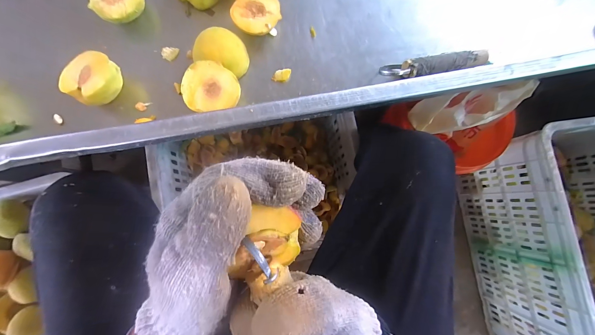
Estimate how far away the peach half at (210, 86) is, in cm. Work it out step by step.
Endpoints: (180, 86), (240, 86)
Actual size: about 7.2 cm
Size in the image = 240 - 180 = 60 px
Focal length: about 250 px
Depth = focal length * actual size / size in the image = 250 * 7.2 / 60 = 30.0 cm
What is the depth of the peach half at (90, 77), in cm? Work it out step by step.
Endpoints: (58, 80), (123, 80)
Actual size: about 7.6 cm
Size in the image = 123 - 58 = 65 px
Depth = focal length * actual size / size in the image = 250 * 7.6 / 65 = 29.2 cm
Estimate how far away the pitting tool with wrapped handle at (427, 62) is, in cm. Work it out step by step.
Endpoints: (378, 73), (489, 55)
Actual size: about 14.8 cm
Size in the image = sqrt((489 - 378)^2 + (73 - 55)^2) = 112 px
Depth = focal length * actual size / size in the image = 250 * 14.8 / 112 = 33.0 cm
